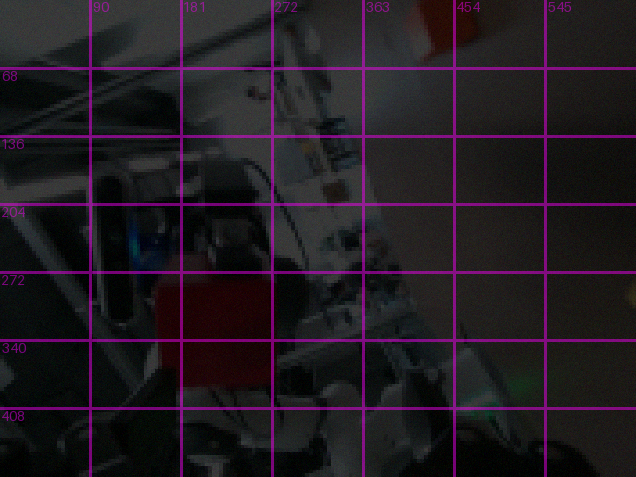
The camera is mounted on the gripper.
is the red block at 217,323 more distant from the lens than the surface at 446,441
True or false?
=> true
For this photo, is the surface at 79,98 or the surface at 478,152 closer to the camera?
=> The surface at 478,152.
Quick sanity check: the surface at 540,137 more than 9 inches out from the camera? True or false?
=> true
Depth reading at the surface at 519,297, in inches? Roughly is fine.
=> It's about 21 inches away.
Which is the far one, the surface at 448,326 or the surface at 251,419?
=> It would be the surface at 448,326.
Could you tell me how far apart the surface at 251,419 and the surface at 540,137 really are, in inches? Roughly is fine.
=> They're about 26 inches apart.
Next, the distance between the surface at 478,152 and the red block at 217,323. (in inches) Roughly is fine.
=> That's roughly 16 inches.
